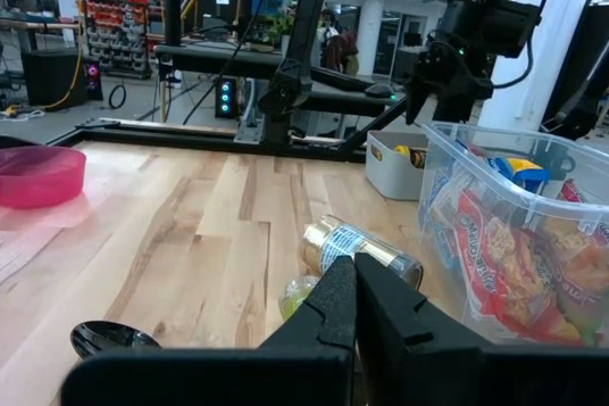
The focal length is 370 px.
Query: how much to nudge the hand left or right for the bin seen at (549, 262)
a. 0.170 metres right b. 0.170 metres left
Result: a
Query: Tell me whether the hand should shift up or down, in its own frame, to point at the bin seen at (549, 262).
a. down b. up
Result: a
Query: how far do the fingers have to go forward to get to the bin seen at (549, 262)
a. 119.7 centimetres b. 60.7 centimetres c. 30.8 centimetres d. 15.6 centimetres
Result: d
